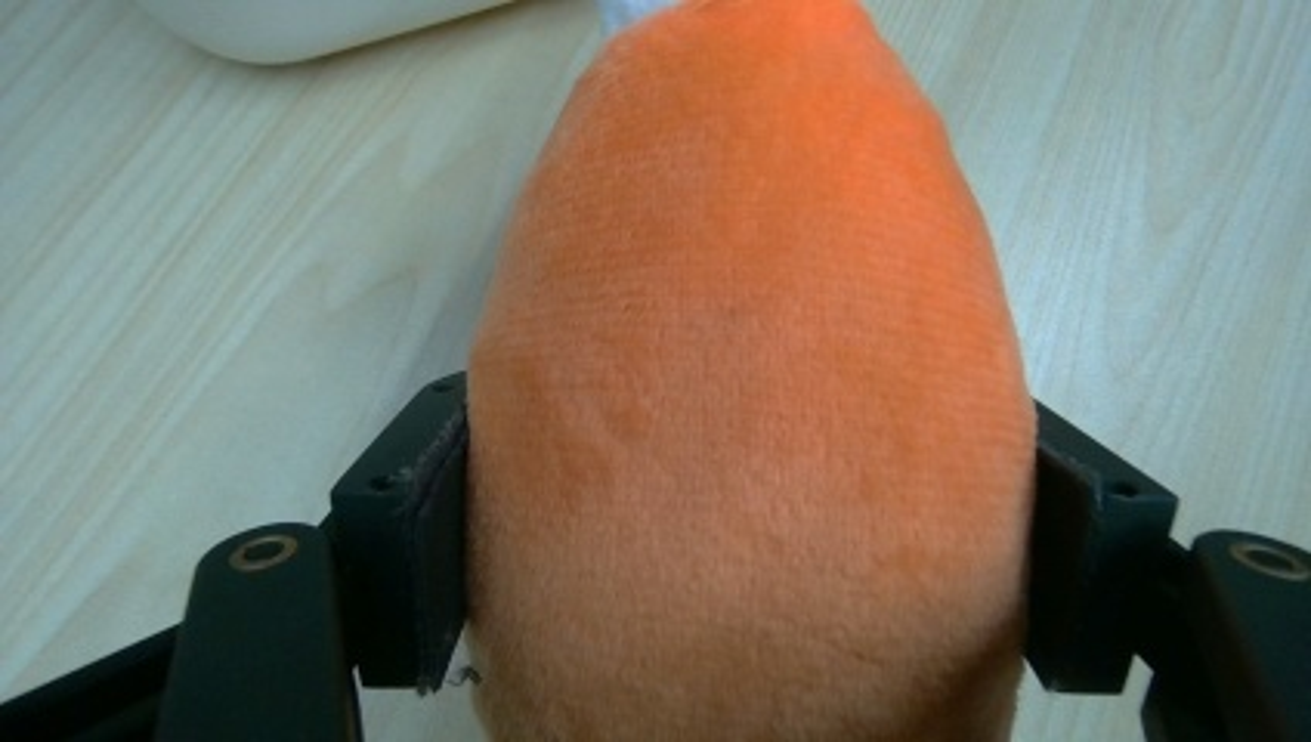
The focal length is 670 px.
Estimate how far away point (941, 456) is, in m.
0.068
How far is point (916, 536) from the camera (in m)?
0.066
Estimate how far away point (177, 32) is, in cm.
16.5
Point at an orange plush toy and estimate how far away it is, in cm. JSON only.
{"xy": [752, 409], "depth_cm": 6.8}
